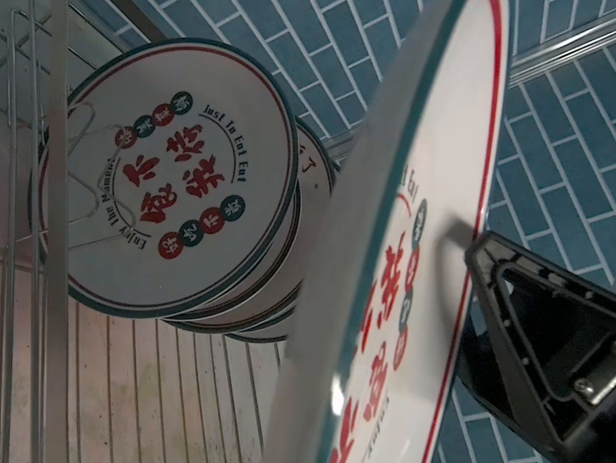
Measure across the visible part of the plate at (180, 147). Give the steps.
Physical size ≈ 19.1 cm
Opposite edges: (182, 39), (182, 311)
Size in the image = 311 − 39 = 272 px
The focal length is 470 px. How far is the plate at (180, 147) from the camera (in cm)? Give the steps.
Depth = focal length × physical size / size in the image = 470 × 19.1 / 272 = 33.0 cm
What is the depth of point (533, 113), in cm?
76.9
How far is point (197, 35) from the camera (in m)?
0.618
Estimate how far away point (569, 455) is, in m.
0.168
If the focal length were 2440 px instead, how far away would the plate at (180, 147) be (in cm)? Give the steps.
Depth = focal length × physical size / size in the image = 2440 × 19.1 / 272 = 171.3 cm
